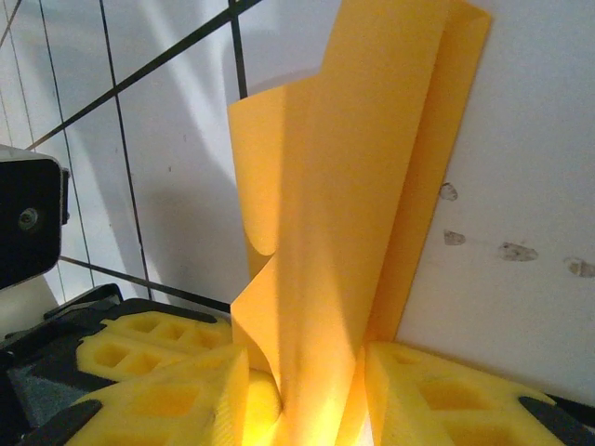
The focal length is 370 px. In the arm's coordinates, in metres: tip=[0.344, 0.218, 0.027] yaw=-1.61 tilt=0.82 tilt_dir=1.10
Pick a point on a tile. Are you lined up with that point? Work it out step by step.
Tile: pixel (177, 177)
Where the gripper would land if it went straight down: (305, 362)
Gap right in the picture: about -0.085 m
Gap up in the picture: about 0.047 m
Picture right, in the arm's axes = (cos(yaw), sin(yaw)) = (cos(-1.61), sin(-1.61)) = (-0.039, -0.999)
Picture up, in the arm's axes = (-sin(yaw), cos(yaw)) = (0.999, -0.039)
Move = gap right * picture right + gap up * picture up = -0.085 * (-0.039, -0.999) + 0.047 * (0.999, -0.039) = (0.050, 0.083) m
Goal = tip + move = (0.344, 0.218) + (0.050, 0.083) = (0.394, 0.301) m
Length of the move = sqrt(0.050^2 + 0.083^2) = 0.097 m
Lined up (within 0.02 m)? 0.097 >= 0.02, so no
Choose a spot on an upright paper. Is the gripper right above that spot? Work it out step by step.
Upright paper: pixel (344, 168)
Where the gripper would land if it went straight down: (305, 362)
Gap right in the picture: about 0.013 m
Gap up in the picture: about 0.048 m
Picture right, in the arm's axes = (cos(yaw), sin(yaw)) = (cos(-1.61), sin(-1.61)) = (-0.039, -0.999)
Picture up, in the arm's axes = (-sin(yaw), cos(yaw)) = (0.999, -0.039)
Move = gap right * picture right + gap up * picture up = 0.013 * (-0.039, -0.999) + 0.048 * (0.999, -0.039) = (0.047, -0.015) m
Goal = tip + move = (0.344, 0.218) + (0.047, -0.015) = (0.391, 0.203) m
Length of the move = sqrt(0.047^2 + (-0.015)^2) = 0.049 m
Lined up (within 0.02 m)? 0.049 >= 0.02, so no
